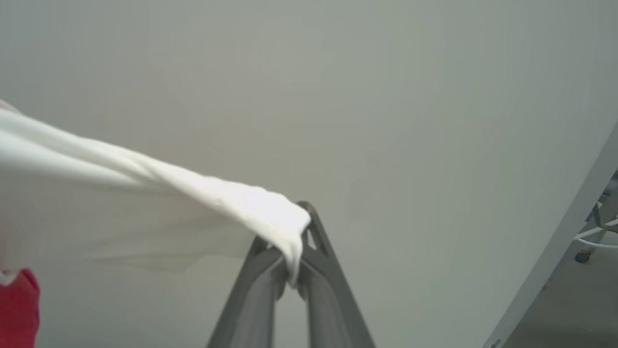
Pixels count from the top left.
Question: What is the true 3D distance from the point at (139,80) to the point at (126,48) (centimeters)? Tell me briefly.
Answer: distance from the point at (139,80) to the point at (126,48) is roughly 3.0 cm

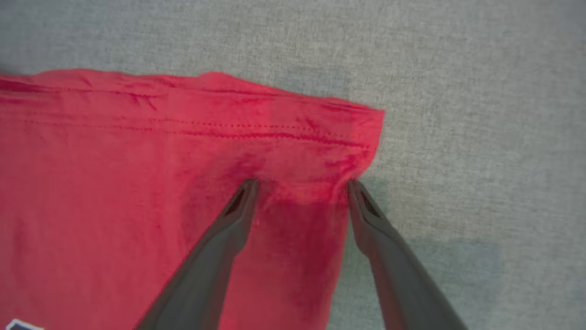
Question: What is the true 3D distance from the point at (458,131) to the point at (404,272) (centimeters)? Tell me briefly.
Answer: distance from the point at (458,131) to the point at (404,272) is roughly 8.1 cm

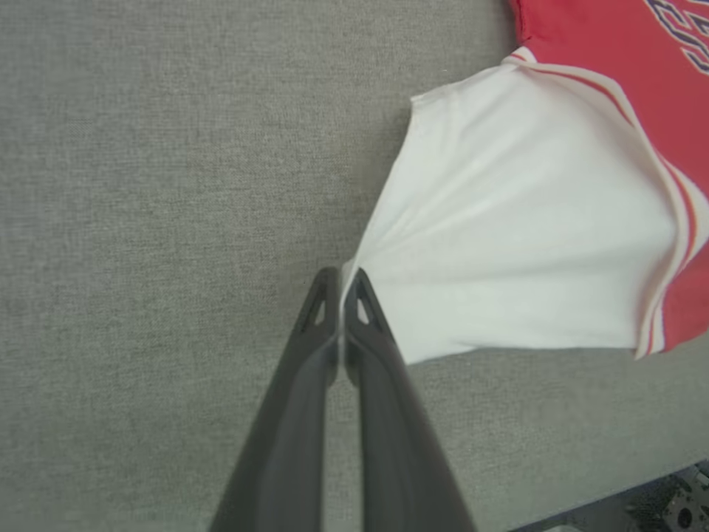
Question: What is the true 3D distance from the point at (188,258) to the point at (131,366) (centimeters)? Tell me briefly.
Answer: distance from the point at (188,258) to the point at (131,366) is roughly 4.9 cm

